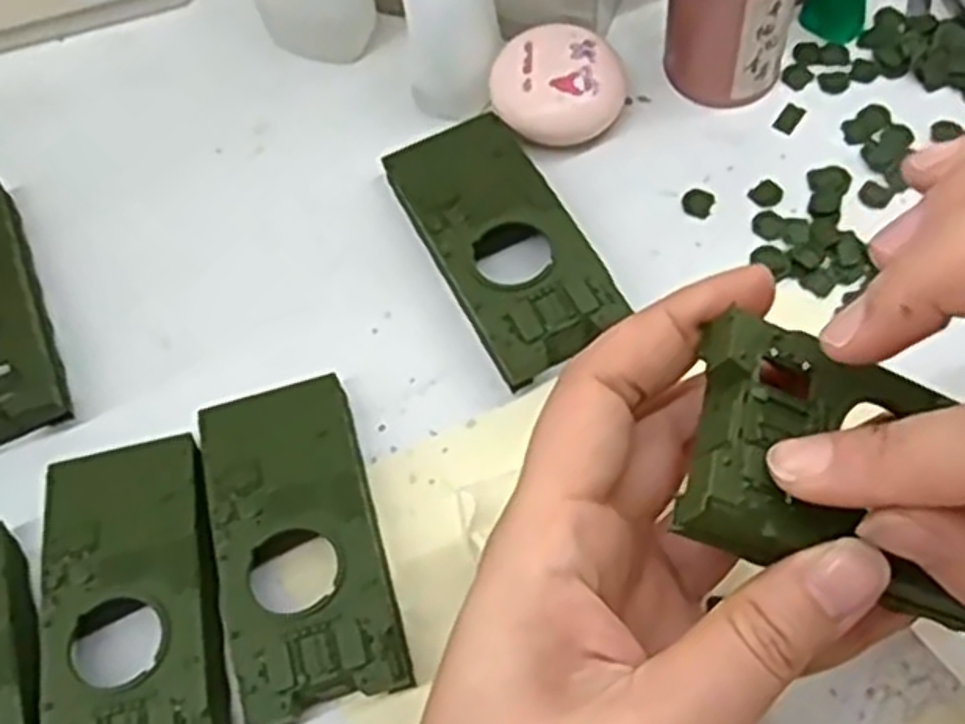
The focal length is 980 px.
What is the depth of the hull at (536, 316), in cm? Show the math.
Edge pixels: (442, 131), (574, 356)
Actual size ≈ 8.9 cm
Size in pixels = √((574 - 442)² + (356 - 131)²) = 261 px
Depth = focal length · actual size / size in pixels = 980 · 8.9 / 261 = 33.4 cm
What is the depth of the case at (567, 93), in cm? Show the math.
Edge pixels: (489, 87), (627, 87)
Actual size ≈ 5.0 cm
Size in pixels = 627 - 489 = 138 px
Depth = focal length · actual size / size in pixels = 980 · 5.0 / 138 = 35.5 cm
